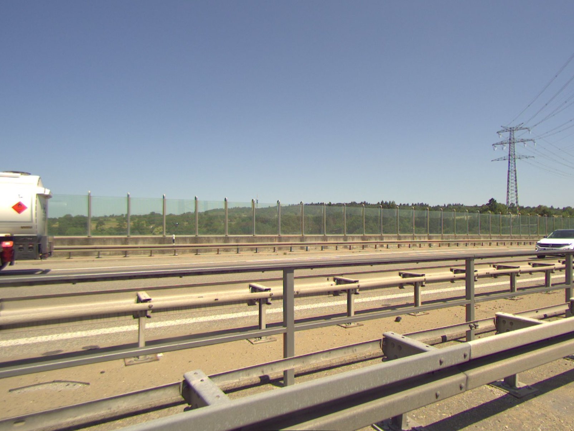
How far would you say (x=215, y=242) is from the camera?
22.4m

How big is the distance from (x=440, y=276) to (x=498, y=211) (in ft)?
131

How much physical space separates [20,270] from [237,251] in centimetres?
1147

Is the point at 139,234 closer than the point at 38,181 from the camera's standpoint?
No

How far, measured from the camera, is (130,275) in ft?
37.5

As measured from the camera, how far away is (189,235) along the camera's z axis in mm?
22839

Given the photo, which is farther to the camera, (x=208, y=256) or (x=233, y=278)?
(x=208, y=256)

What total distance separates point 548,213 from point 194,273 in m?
50.3

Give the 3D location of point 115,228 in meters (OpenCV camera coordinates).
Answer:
(-10.00, 0.75, 21.00)

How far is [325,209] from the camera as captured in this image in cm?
2799

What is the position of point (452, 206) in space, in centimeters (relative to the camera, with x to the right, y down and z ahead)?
(1699, -86, 3552)

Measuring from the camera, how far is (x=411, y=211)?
3263 centimetres

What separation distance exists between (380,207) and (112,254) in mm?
21016

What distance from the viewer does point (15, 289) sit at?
8.72 meters

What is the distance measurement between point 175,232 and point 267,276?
12538 mm

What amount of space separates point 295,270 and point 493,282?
6065mm

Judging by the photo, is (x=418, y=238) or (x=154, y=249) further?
(x=418, y=238)

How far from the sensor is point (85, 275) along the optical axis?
11482 millimetres

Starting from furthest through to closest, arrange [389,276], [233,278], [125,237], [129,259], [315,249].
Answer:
[315,249] → [125,237] → [129,259] → [233,278] → [389,276]

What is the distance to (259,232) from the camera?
25.3 m

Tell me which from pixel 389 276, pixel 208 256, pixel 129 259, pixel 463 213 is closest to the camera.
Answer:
pixel 389 276

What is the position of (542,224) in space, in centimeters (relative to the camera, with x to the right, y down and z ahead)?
(3270, 109, 4399)

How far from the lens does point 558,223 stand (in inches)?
1808
